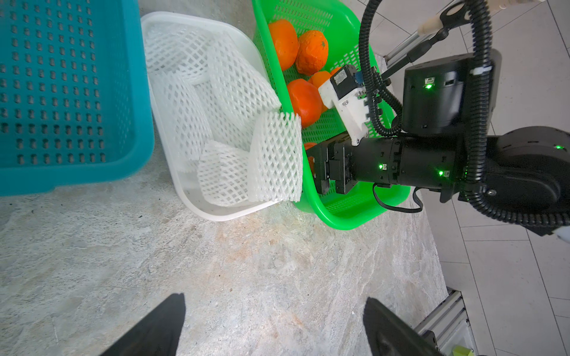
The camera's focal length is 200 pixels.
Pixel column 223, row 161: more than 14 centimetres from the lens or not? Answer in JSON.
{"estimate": true}
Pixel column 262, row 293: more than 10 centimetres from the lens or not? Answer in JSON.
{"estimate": true}
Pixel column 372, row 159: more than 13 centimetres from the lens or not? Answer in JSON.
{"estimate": true}
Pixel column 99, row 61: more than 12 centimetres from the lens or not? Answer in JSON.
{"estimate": true}
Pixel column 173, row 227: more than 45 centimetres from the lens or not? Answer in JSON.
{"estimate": false}
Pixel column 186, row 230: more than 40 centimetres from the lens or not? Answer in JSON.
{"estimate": false}
